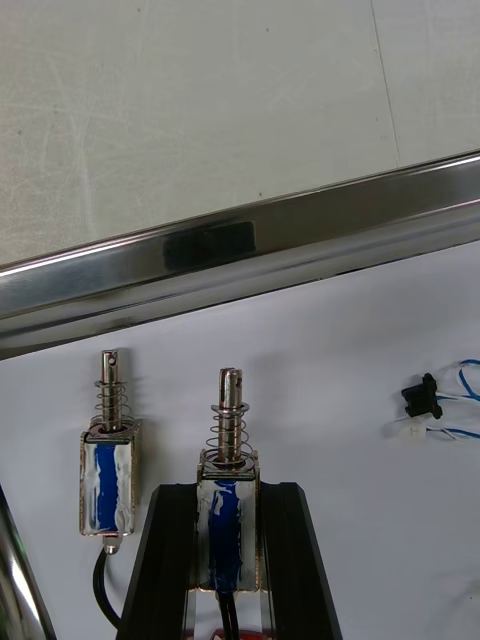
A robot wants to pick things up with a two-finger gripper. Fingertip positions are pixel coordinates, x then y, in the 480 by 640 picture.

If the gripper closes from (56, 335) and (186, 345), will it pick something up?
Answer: No

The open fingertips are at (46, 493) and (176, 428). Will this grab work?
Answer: Yes

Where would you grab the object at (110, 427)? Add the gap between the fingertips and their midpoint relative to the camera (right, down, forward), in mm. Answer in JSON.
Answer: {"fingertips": [[52, 429], [179, 437]], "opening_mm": 39, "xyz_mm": [-35, 38, 121]}

